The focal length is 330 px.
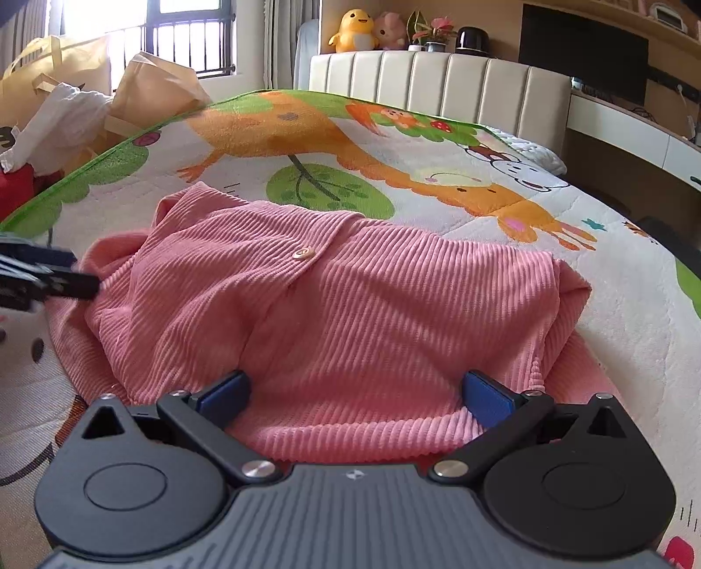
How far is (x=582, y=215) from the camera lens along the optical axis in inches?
16.45

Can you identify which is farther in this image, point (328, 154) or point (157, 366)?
point (328, 154)

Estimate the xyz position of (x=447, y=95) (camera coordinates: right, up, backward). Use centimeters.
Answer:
(39.8, 88.5, -118.2)

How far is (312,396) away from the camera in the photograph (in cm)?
14.6

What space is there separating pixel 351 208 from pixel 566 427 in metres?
0.311

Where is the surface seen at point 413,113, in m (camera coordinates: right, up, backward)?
(0.143, 0.455, -0.699)

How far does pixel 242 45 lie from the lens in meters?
1.756

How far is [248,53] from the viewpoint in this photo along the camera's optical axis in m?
1.813

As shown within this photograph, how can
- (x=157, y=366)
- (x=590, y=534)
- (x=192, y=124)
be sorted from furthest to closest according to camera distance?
(x=192, y=124)
(x=157, y=366)
(x=590, y=534)

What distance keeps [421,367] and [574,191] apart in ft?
1.942

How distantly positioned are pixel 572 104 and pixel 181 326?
4.754ft

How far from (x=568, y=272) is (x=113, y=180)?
44.2 centimetres

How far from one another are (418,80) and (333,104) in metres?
0.965

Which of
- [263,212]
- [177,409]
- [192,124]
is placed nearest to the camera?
[177,409]

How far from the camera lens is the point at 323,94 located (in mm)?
579

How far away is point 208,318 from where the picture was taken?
148 millimetres

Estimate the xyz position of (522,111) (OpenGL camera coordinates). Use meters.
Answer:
(0.657, 0.742, -1.015)

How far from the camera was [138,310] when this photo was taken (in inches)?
5.67

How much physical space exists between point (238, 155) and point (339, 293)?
308 millimetres

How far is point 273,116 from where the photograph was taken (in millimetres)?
446

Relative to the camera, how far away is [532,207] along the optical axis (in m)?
0.409
